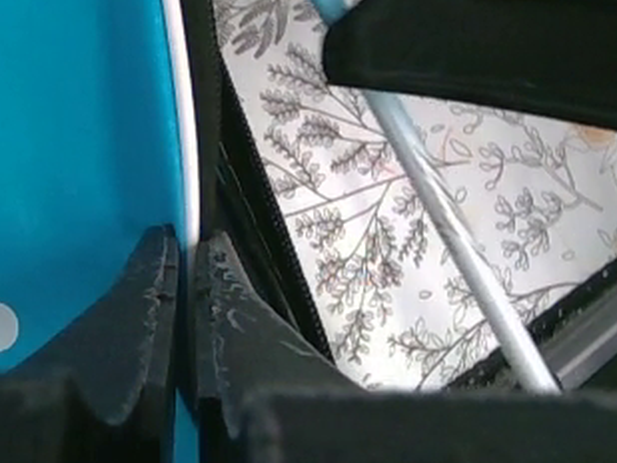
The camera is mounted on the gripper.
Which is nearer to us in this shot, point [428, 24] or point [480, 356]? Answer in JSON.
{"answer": "point [428, 24]"}

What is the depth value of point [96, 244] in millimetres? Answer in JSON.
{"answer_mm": 146}

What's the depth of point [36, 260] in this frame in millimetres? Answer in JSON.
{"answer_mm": 146}

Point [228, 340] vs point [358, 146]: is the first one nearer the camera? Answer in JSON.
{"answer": true}

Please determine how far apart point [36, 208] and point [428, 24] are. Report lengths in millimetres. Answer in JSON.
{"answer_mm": 87}

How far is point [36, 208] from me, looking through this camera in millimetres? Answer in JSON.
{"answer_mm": 144}

